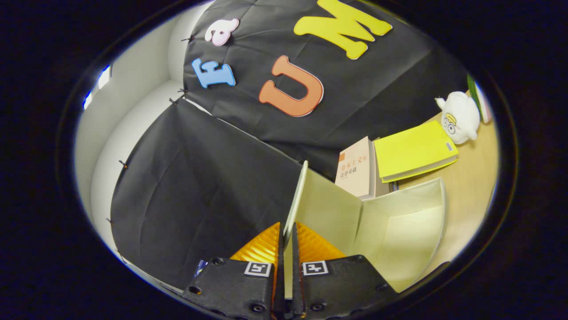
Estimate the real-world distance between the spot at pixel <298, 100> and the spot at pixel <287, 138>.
0.277 meters

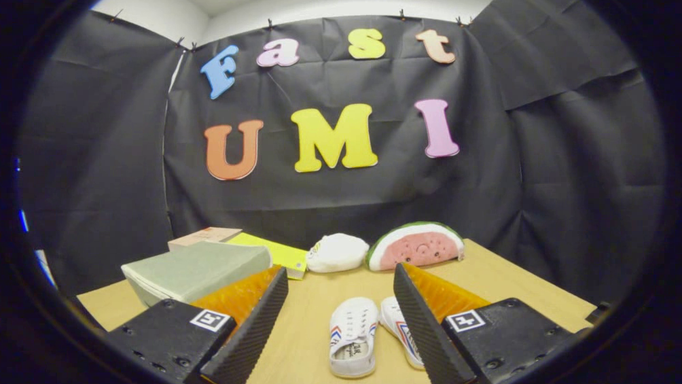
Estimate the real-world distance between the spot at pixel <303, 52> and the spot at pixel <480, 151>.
1.002 meters

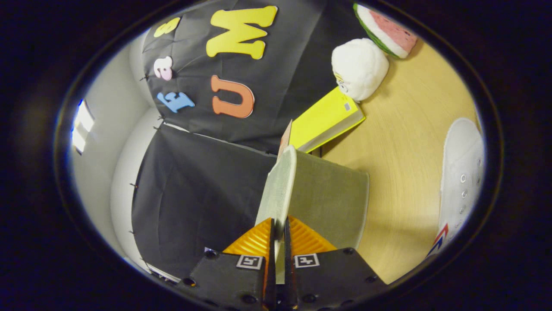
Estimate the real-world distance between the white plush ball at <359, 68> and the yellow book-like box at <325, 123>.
0.187 meters

